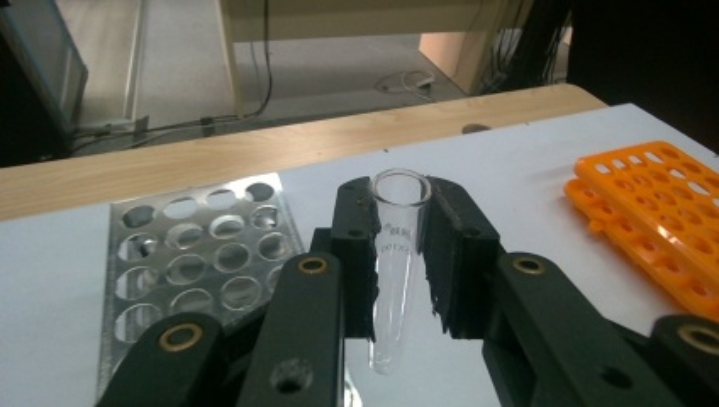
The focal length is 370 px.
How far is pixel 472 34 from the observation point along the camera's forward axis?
5.447 feet

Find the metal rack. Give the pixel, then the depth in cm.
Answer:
(199, 255), 20.0 cm

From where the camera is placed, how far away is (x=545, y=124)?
1.513 ft

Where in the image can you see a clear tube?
[394, 262]

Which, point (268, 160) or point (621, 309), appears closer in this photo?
point (621, 309)

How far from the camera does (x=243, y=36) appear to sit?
1.348m

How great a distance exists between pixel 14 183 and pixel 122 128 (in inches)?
51.00

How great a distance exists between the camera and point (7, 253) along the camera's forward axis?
0.275 m

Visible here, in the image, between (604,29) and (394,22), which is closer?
(604,29)

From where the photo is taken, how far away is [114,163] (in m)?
0.383

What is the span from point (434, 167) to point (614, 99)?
1086 mm

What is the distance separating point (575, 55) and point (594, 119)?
39.10 inches

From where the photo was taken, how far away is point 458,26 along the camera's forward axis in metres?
1.542

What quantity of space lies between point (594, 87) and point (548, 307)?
56.39 inches

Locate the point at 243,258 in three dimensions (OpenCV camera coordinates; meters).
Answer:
(-0.063, 0.030, 0.201)

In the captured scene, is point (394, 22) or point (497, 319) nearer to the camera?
point (497, 319)

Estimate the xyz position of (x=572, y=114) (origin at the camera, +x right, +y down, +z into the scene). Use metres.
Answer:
(0.282, -0.119, 0.485)

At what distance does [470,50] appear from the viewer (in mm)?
1692

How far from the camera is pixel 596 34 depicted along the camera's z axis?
117.2cm
